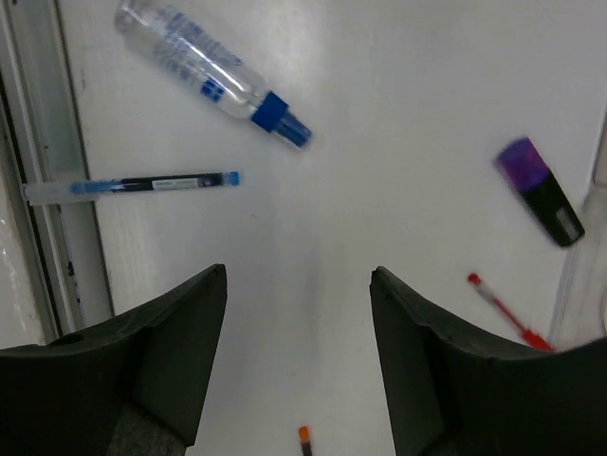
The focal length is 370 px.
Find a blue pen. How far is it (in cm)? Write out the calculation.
Position in the image: (87, 190)
Opposite edges: (24, 195), (239, 182)
Size in pixels = √((239 - 24)² + (195 - 182)²) = 215 px
Physical size ≈ 14.3 cm
Distance = focal length · physical size / size in pixels = 370 · 14.3 / 215 = 24.6 cm
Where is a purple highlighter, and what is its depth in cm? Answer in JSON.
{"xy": [532, 178], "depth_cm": 27.6}
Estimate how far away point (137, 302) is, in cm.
28.4
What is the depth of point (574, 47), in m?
0.266
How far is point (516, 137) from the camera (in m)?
0.281
